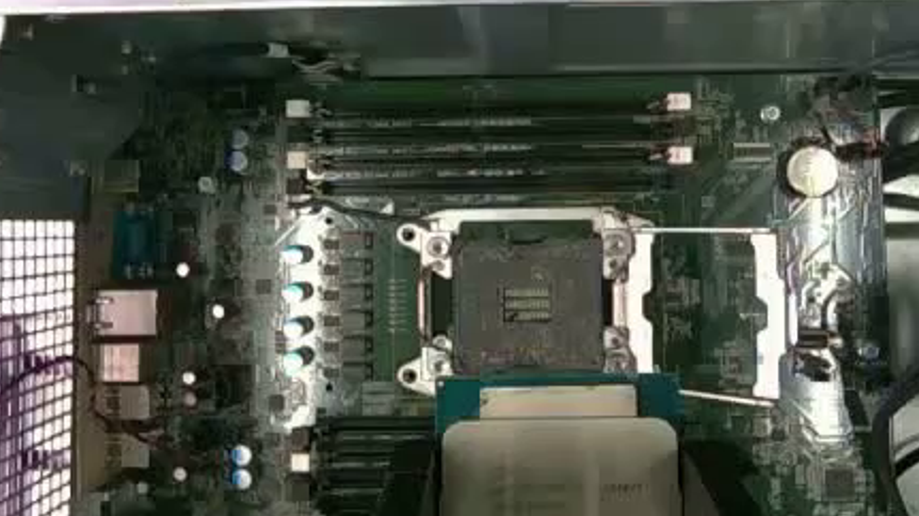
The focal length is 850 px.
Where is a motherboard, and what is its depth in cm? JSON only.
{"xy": [346, 244], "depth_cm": 33.2}
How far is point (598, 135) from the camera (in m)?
0.339
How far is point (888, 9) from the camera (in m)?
0.210
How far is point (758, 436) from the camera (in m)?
0.331
